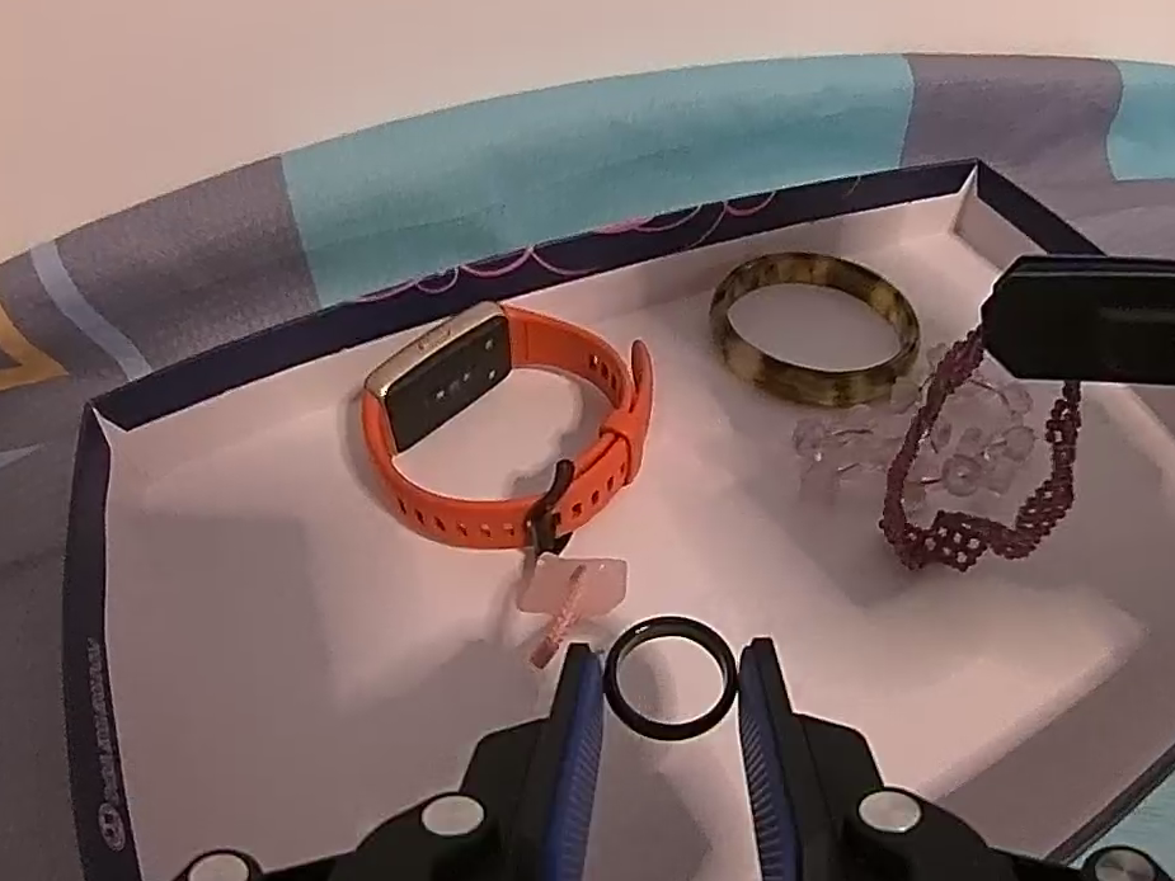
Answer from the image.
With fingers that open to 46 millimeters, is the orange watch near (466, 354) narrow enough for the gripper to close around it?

No

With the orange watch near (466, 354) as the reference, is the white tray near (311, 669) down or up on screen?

down

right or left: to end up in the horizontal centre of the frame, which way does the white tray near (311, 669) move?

right

